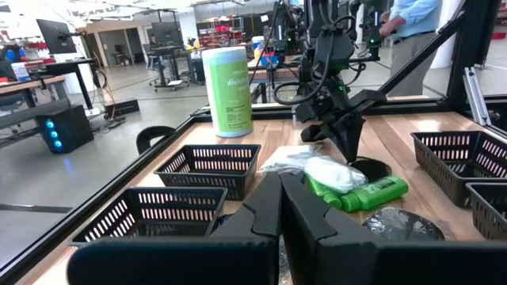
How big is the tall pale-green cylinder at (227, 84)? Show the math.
Real size: about 21.5 cm
Edges: (223, 48), (235, 136)
Size in the image = sqrt((235 - 223)^2 + (136 - 48)^2) = 89 px
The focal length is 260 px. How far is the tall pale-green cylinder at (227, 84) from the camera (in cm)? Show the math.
Distance = focal length * real size / size in the image = 260 * 21.5 / 89 = 62.8 cm
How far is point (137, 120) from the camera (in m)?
3.957
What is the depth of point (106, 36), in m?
4.610
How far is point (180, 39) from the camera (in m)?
4.494
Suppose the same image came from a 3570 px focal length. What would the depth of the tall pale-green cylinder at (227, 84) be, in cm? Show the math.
Distance = focal length * real size / size in the image = 3570 * 21.5 / 89 = 862.4 cm
